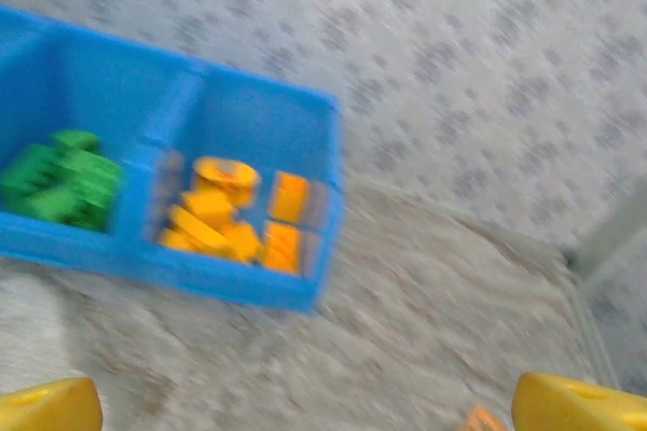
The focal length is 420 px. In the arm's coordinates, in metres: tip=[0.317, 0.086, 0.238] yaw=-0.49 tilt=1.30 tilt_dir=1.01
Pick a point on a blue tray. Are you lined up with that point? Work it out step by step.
Blue tray: at (37, 75)
Where the gripper would land, going straight down: below the image
Gap right in the image ≈ -0.233 m
Gap up in the image ≈ 0.358 m
Image right, in the arm's axes = (cos(yaw), sin(yaw)) = (cos(-0.49), sin(-0.49)) = (0.882, -0.471)
Image up, in the arm's axes = (-sin(yaw), cos(yaw)) = (0.471, 0.882)
Move = gap right × image right + gap up × image up = -0.233 × (0.882, -0.471) + 0.358 × (0.471, 0.882) = (-0.037, 0.425) m
Target = tip + move = (0.317, 0.086) + (-0.037, 0.425) = (0.280, 0.511) m
Length of the move = √((-0.037)² + 0.425²) = 0.427 m
Lined up (within 0.02 m)? 0.427 ≥ 0.02, so no
